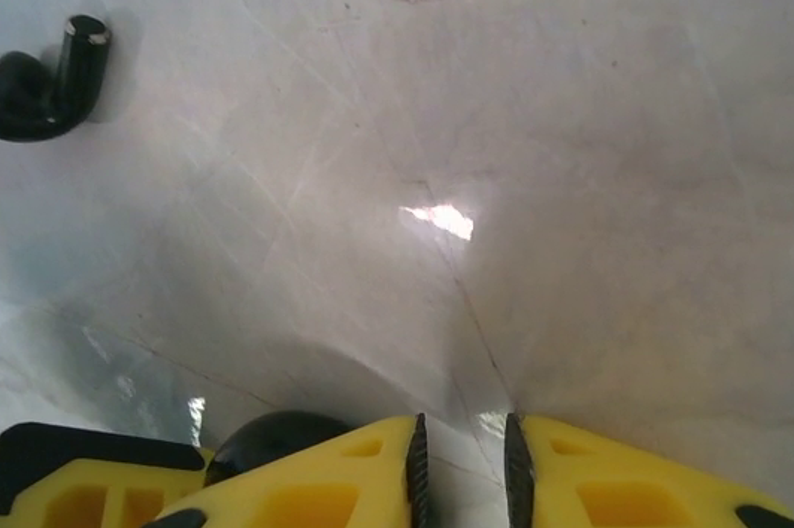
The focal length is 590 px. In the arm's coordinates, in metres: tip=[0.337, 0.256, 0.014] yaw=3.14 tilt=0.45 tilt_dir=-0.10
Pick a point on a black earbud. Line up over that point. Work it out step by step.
Black earbud: pixel (35, 105)
Where the gripper would land: (476, 431)
Error right in the picture ≈ -0.081 m
Error up in the picture ≈ 0.049 m
Picture right, in the arm's axes = (cos(yaw), sin(yaw)) = (cos(3.14), sin(3.14)) = (-1.000, 0.002)
Picture up, in the arm's axes = (-sin(yaw), cos(yaw)) = (-0.002, -1.000)
Move = error right × picture right + error up × picture up = -0.081 × (-1.000, 0.002) + 0.049 × (-0.002, -1.000) = (0.081, -0.049) m
New position = tip + move = (0.337, 0.256) + (0.081, -0.049) = (0.418, 0.207) m
Length of the move = √(0.081² + (-0.049)²) = 0.095 m
Lined up before the move (within 0.02 m)? 0.095 ≥ 0.02, so no
